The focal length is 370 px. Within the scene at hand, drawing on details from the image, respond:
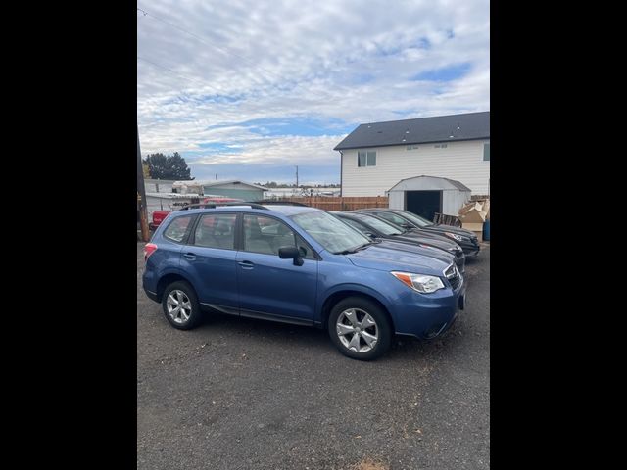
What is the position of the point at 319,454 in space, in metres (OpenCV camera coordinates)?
(0.04, 1.54, 2.58)

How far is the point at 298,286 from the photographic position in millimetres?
4277

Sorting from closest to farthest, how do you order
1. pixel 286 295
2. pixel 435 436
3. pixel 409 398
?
pixel 435 436
pixel 409 398
pixel 286 295

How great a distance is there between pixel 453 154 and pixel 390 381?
23037 millimetres

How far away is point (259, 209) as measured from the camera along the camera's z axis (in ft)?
16.4

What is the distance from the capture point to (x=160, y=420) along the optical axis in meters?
3.05

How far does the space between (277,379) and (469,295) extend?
4.52 m

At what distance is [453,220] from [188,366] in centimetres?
1300

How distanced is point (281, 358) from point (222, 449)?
1.53m

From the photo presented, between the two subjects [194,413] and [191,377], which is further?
[191,377]

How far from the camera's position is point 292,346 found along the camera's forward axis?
14.7 ft

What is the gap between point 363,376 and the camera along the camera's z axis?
12.1 feet

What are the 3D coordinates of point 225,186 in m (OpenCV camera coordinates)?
(-10.23, -5.66, 42.81)

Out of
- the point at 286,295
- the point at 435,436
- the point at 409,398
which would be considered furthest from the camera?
the point at 286,295

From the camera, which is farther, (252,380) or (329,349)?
(329,349)

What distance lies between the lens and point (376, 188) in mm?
26219

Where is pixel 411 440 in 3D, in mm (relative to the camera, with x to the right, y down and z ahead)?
(733, 1528, 2732)

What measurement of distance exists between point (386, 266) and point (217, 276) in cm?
217

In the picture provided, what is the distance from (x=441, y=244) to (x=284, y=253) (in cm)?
454

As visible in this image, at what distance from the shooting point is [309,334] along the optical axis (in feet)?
16.0

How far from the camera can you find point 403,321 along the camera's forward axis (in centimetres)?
384

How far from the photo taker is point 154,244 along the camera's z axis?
530cm
